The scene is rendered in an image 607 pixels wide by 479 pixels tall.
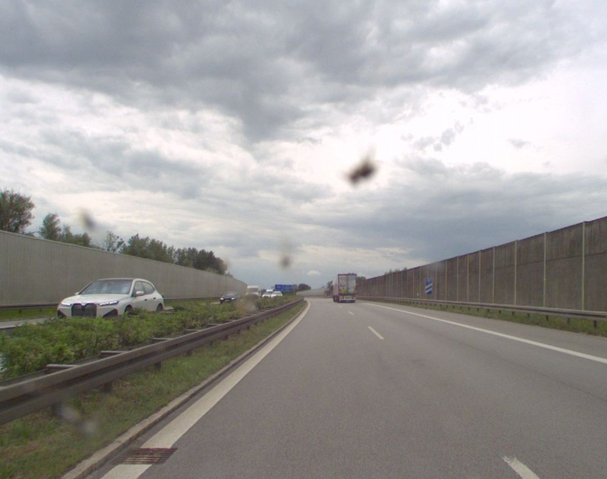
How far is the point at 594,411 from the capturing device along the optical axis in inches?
240

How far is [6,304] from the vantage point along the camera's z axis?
2940cm

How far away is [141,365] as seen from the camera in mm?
7277

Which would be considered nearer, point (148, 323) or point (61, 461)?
point (61, 461)

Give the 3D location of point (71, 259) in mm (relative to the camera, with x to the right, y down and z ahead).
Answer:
(-15527, 1430, 36832)

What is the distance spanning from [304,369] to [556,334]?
33.8ft

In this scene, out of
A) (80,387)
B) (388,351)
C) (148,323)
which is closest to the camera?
(80,387)

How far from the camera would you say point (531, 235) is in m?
27.6

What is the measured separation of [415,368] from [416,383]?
1.62 m

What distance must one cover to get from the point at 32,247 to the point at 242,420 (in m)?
30.0

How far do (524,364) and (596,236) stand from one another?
43.3ft

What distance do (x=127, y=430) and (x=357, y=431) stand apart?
2454 millimetres

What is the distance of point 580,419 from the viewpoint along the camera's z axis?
573 centimetres

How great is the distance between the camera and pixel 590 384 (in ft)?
25.7

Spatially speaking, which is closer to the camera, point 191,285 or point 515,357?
point 515,357

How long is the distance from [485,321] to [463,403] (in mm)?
18582

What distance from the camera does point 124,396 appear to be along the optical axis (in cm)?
705

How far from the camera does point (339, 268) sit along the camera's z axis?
238 feet

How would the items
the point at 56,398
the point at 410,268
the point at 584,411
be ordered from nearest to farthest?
the point at 56,398 < the point at 584,411 < the point at 410,268

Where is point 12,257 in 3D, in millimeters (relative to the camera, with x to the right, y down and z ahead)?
(-15845, 1061, 30057)

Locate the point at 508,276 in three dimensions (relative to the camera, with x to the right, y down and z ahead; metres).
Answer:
(12.22, 2.24, 31.01)

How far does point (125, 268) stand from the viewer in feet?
153

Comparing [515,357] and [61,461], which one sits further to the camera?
[515,357]
